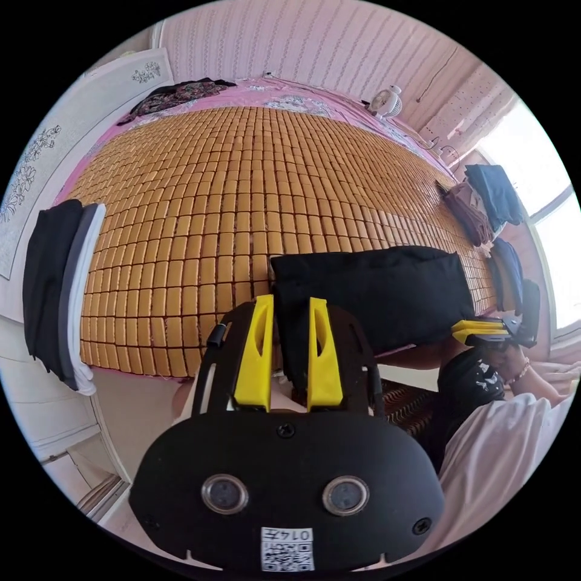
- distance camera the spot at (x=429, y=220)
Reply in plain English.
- That's 37.5 cm.
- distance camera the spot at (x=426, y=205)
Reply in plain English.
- That's 40.0 cm.
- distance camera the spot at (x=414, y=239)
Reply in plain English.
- That's 33.0 cm.
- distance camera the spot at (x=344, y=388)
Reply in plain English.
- That's 6.4 cm.
